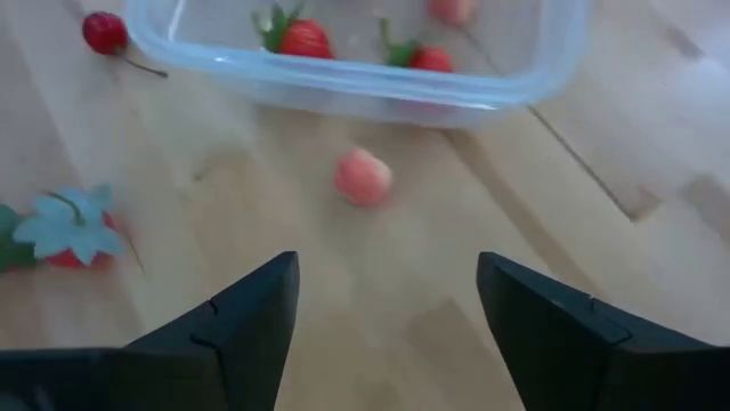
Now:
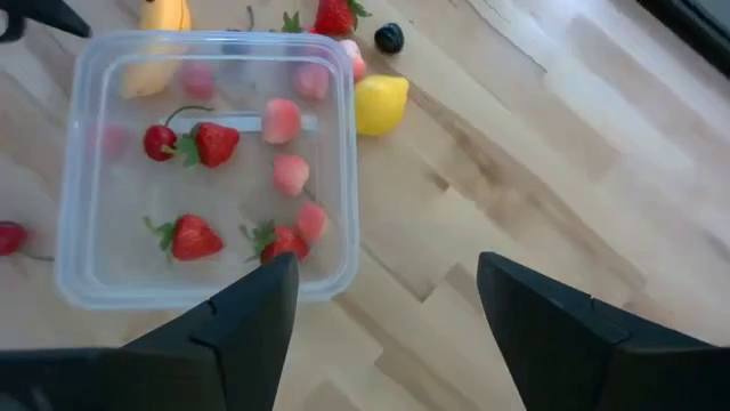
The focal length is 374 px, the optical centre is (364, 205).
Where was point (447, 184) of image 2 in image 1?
[699, 52]
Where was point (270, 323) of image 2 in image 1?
on the gripper
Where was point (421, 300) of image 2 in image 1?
[632, 218]
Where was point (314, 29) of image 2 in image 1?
out of view
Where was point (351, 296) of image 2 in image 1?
[514, 185]
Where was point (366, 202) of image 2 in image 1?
hidden
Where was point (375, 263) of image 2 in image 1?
[560, 145]
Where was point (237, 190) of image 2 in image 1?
[377, 20]
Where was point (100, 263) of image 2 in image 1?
[197, 82]
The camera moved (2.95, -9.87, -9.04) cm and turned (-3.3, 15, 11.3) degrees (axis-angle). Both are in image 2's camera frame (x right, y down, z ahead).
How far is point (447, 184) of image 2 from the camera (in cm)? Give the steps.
In image 1: (699, 52)
Lens distortion: small
With the camera's turn undone = (699, 52) rotated by (3.3, -15, -11.3) degrees = (529, 7)
Disparity in y = 7 - 184 = -177 px
Pixels from centre = 7 - 205 = -198 px
Depth = (focal length * move down - pixels from centre * move ahead) / disparity = (374 * (-9.87) - (-198) * (-9.04)) / (-177) = (-3691.38 - 1789.92) / (-177) = -5481.3 / (-177) = 31.0 cm
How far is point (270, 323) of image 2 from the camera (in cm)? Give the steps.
In image 1: it moves with the camera, so can't triangulate
Estimated depth ≈ 8.0 cm
